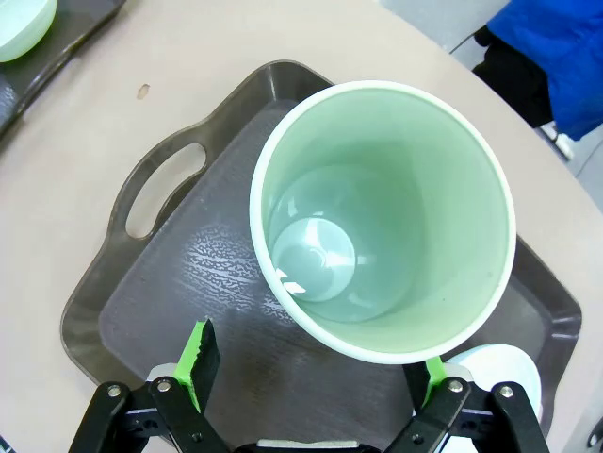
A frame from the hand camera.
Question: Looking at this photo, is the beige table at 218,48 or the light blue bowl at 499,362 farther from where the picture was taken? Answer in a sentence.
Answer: The beige table is further.

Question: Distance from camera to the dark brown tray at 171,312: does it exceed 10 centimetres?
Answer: yes

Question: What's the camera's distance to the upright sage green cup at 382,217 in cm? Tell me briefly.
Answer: Close to 17.1 centimetres.

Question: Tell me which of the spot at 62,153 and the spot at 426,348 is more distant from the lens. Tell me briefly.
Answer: the spot at 62,153

